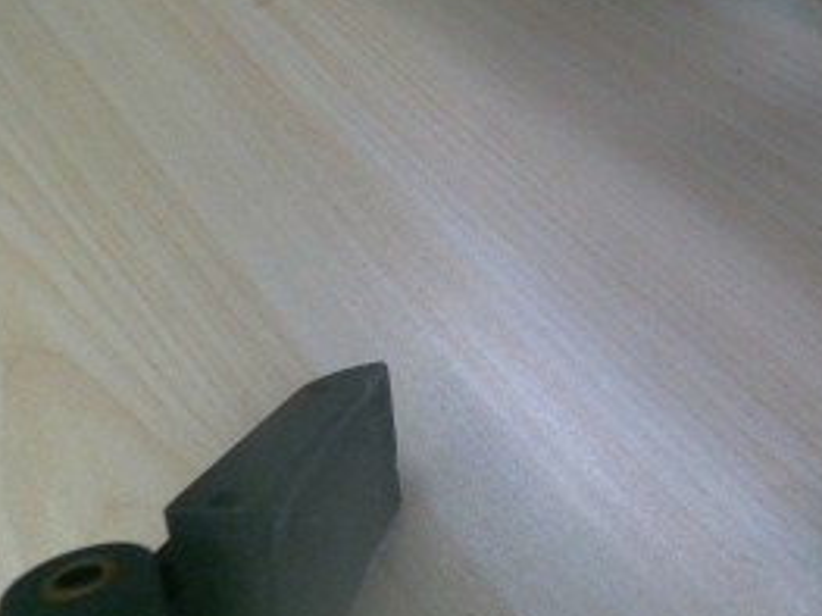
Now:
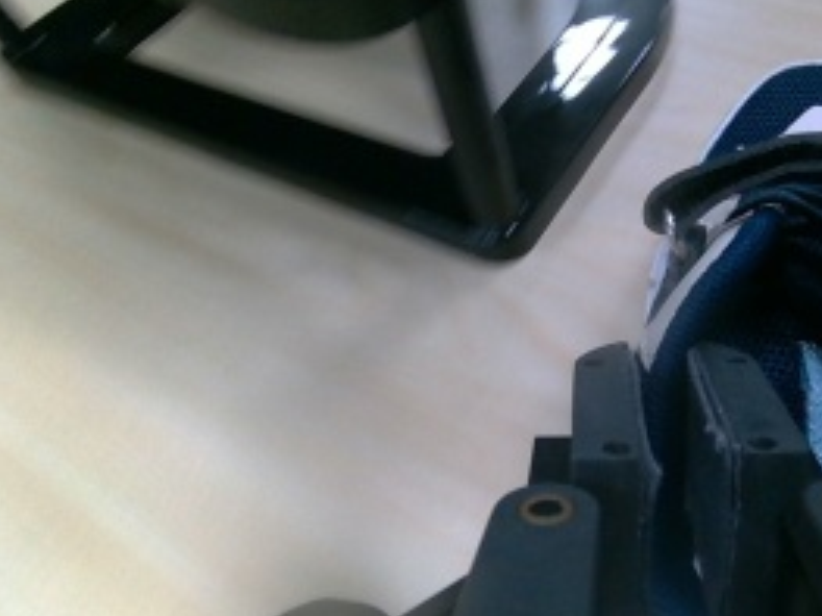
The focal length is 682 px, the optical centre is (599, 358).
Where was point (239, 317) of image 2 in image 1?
[641, 27]
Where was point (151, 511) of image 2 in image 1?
[511, 239]
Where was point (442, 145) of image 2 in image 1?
out of view
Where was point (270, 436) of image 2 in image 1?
[693, 184]
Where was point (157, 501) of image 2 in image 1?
[521, 229]
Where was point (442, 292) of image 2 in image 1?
out of view
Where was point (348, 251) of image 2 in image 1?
out of view
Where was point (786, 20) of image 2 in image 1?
out of view
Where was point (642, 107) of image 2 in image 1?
out of view
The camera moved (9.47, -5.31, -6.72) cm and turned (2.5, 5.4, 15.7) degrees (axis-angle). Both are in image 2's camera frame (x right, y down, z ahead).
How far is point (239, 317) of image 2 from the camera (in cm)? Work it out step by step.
Same point in image 1: (641, 27)
Lens distortion: small
Corrected for the turn = (641, 27) rotated by (-2.5, -5.4, -15.7) degrees = (492, 71)
Disparity in x = 492 - 239 = 253 px
Pixels from centre = 492 - 599 = -107 px
Depth = (focal length · move right - pixels from centre · move ahead) / disparity = (682 · 9.47 - (-107) · (-6.72)) / 253 = (6458.54 - 719.04) / 253 = 5739.5 / 253 = 22.7 cm
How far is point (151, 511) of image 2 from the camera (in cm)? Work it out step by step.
Same point in image 1: (511, 239)
Lens distortion: small
Corrected for the turn = (511, 239) rotated by (-2.5, -5.4, -15.7) degrees = (421, 305)
Disparity in x = 421 - 151 = 270 px
Pixels from centre = 421 - 599 = -178 px
Depth = (focal length · move right - pixels from centre · move ahead) / disparity = (682 · 9.47 - (-178) · (-6.72)) / 270 = (6458.54 - 1196.16) / 270 = 5262.38 / 270 = 19.5 cm
